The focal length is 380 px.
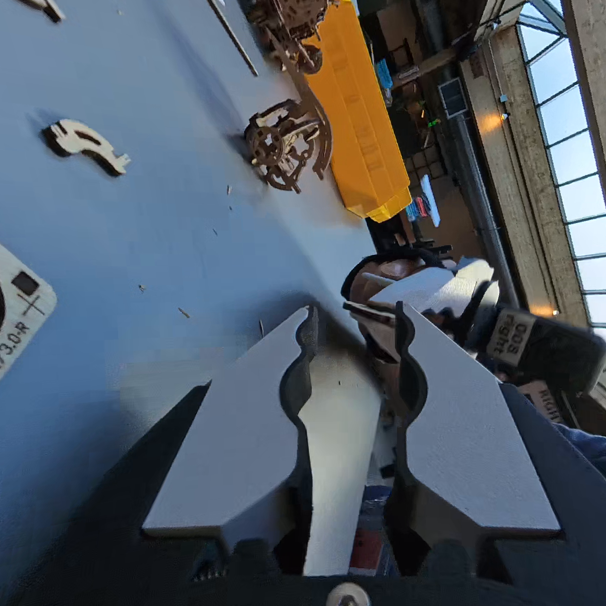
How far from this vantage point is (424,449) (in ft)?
0.233

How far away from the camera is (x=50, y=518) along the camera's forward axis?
81mm

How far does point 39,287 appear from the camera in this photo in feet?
0.315

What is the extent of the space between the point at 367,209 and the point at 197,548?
0.570m

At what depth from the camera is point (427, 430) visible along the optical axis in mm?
75

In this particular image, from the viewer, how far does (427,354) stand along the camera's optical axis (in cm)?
9.9

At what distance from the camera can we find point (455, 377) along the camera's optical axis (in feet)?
0.294

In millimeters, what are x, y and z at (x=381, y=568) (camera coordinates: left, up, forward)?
(-55, -184, 239)

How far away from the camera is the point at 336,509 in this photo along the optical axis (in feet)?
0.642

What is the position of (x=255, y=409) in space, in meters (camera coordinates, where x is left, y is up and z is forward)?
(0.010, -0.025, 0.088)

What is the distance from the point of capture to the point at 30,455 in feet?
0.272

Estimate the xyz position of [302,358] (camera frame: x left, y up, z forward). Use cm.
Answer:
(-0.1, -1.6, 10.4)

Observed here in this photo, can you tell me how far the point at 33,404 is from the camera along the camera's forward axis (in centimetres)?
8.8

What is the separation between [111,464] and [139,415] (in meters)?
0.015
